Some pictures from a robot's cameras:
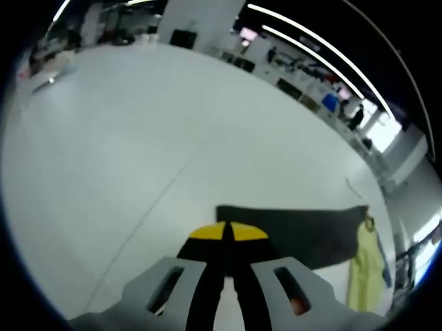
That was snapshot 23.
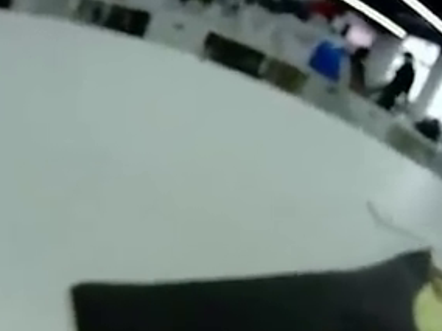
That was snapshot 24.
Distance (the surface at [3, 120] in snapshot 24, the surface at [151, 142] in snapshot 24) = 7.1 inches
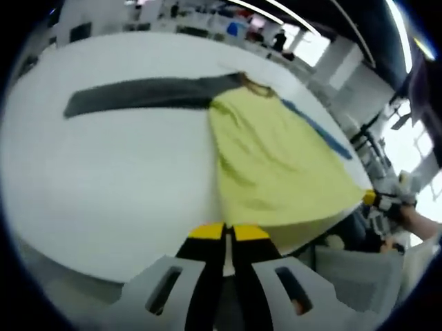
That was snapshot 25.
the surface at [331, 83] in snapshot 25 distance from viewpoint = 116.7 inches
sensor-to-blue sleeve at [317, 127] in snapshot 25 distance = 17.8 inches
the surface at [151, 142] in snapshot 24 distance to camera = 15.6 inches
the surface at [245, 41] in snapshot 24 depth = 88.5 inches
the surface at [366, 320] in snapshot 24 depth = 10.7 inches
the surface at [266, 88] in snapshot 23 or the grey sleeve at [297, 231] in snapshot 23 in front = the grey sleeve at [297, 231] in snapshot 23
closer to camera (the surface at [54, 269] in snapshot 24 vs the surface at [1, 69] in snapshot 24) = the surface at [54, 269] in snapshot 24
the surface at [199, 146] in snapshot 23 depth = 8.7 inches
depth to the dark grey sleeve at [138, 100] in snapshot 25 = 8.3 inches
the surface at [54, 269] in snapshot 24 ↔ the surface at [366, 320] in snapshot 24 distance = 10.9 inches
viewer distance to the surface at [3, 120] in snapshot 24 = 12.3 inches
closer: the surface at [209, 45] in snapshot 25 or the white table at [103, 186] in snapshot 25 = the white table at [103, 186] in snapshot 25
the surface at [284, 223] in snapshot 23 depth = 7.2 inches
